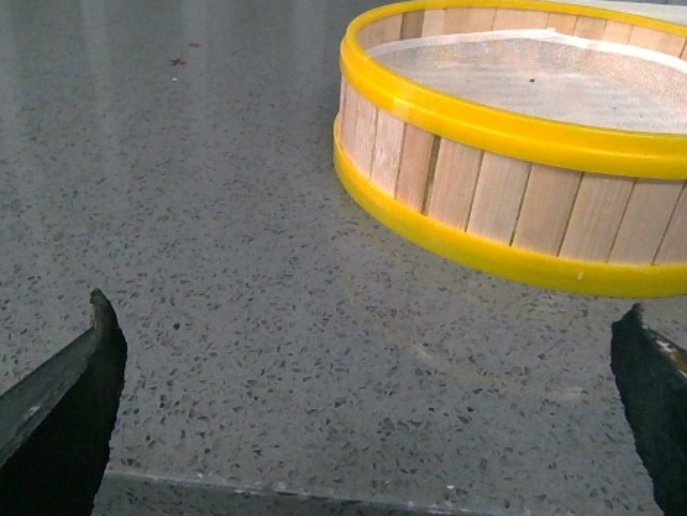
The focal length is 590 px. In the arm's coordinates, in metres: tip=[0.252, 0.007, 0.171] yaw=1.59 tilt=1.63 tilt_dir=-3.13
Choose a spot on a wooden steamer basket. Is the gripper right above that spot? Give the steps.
Wooden steamer basket: pixel (579, 208)
Going straight down, the gripper lands: below the image
Error right in the image: about 0.091 m
Error up in the image: about 0.110 m
Image right, in the arm's axes = (cos(yaw), sin(yaw)) = (cos(1.59), sin(1.59)) = (-0.019, 1.000)
Image up, in the arm's axes = (-sin(yaw), cos(yaw)) = (-1.000, -0.019)
Move = error right * image right + error up * image up = 0.091 * (-0.019, 1.000) + 0.110 * (-1.000, -0.019) = (-0.112, 0.089) m
Target = tip + move = (0.252, 0.007) + (-0.112, 0.089) = (0.140, 0.096) m
Distance to move = sqrt((-0.112)^2 + 0.089^2) = 0.143 m
Lined up (within 0.02 m)? 0.143 >= 0.02, so no
